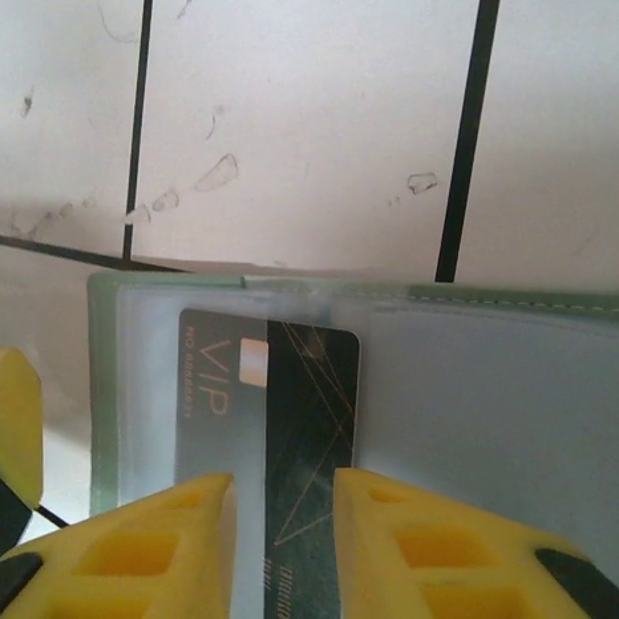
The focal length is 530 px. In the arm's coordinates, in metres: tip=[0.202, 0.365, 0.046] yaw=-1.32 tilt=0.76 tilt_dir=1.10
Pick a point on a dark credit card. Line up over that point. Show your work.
Dark credit card: at (312, 380)
Going straight down, the gripper lands at: (357, 460)
Error right in the picture ≈ -0.011 m
Error up in the picture ≈ 0.017 m
Picture right, in the arm's axes = (cos(yaw), sin(yaw)) = (cos(-1.32), sin(-1.32)) = (0.248, -0.969)
Picture up, in the arm's axes = (-sin(yaw), cos(yaw)) = (0.969, 0.248)
Move = error right × picture right + error up × picture up = -0.011 × (0.248, -0.969) + 0.017 × (0.969, 0.248) = (0.014, 0.015) m
Goal = tip + move = (0.202, 0.365) + (0.014, 0.015) = (0.216, 0.380) m
Distance to move = √(0.014² + 0.015²) = 0.021 m
Lined up already (within 0.02 m)? 0.021 ≥ 0.02, so no
